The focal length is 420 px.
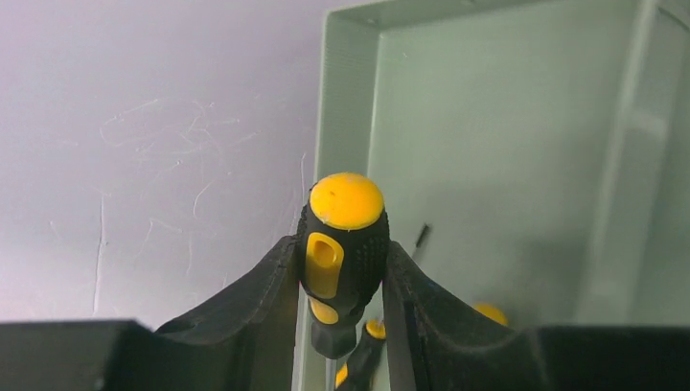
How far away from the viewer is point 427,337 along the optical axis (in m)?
0.07

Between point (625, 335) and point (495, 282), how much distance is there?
0.18m

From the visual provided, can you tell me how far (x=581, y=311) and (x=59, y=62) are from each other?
403 mm

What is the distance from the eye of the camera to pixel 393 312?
0.10 metres

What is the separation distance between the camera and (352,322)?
0.471ft

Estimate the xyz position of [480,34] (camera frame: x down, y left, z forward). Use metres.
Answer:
(-0.081, -0.069, 0.208)

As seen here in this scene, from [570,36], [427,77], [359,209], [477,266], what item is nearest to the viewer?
[359,209]

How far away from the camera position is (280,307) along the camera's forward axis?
0.311ft

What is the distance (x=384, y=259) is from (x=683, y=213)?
0.528ft

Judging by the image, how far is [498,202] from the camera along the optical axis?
0.20 m

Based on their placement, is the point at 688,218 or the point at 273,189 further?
the point at 273,189

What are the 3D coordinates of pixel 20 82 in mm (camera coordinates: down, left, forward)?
(-89, 255, 325)

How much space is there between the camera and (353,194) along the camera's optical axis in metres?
0.12

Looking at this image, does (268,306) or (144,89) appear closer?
(268,306)

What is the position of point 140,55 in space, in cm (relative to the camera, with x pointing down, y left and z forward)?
(-12.8, 18.7, 37.8)

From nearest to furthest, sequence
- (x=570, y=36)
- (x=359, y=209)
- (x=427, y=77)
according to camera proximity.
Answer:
1. (x=359, y=209)
2. (x=570, y=36)
3. (x=427, y=77)

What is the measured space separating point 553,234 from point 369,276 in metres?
0.10

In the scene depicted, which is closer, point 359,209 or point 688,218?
point 359,209

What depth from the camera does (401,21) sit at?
24.0 centimetres

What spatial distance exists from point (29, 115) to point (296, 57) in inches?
10.44

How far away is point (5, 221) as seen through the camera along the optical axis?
32.2 cm

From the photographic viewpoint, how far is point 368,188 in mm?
119

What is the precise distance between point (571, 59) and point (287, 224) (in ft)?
1.18
